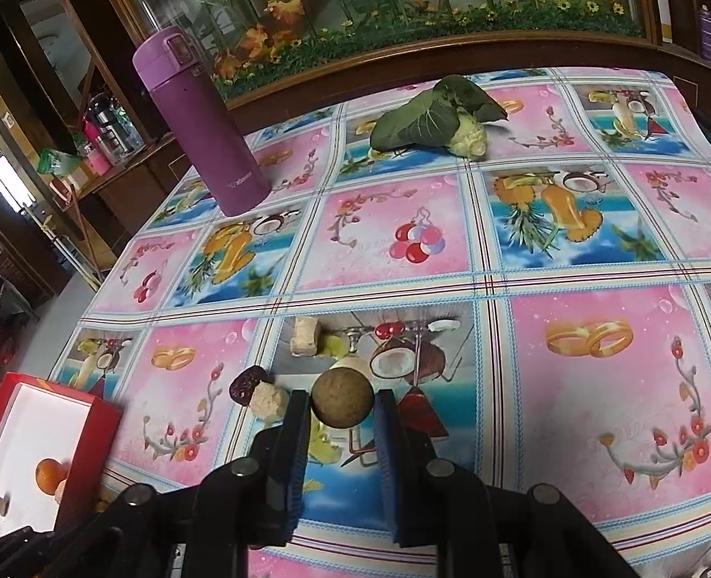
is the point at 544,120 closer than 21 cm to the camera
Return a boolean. false
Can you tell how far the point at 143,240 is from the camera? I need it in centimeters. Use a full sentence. Measured from the camera, the point at 143,240 is 41.9 cm away.
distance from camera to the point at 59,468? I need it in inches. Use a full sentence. Looking through the camera, the point at 59,468 is about 7.1 in away.
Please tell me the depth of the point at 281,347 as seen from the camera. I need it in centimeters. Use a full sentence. From the lens, the point at 281,347 is about 22.3 cm away.
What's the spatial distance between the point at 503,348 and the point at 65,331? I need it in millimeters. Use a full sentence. The real-world distance between the point at 503,348 and the point at 65,331 is approximately 3044 mm.
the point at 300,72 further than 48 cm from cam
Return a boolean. true
